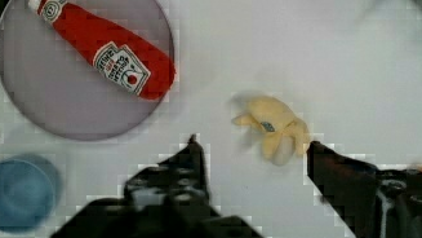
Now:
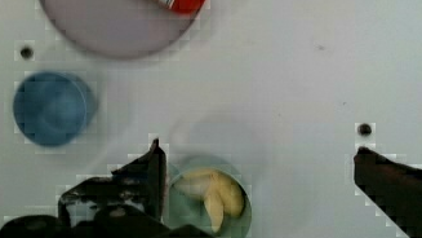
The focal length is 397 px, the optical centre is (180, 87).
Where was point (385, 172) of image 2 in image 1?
on the gripper
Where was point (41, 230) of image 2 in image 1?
on the gripper
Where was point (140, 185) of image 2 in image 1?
on the gripper
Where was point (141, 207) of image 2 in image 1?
on the gripper
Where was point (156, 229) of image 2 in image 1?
on the gripper
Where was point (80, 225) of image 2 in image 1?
on the gripper
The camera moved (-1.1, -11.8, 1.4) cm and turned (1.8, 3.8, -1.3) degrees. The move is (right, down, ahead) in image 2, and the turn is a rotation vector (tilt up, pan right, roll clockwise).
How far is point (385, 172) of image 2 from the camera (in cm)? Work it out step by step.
In image 1: it moves with the camera, so can't triangulate
Depth ≈ 14.7 cm
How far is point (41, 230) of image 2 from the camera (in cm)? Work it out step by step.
In image 1: it moves with the camera, so can't triangulate
Depth ≈ 9.3 cm
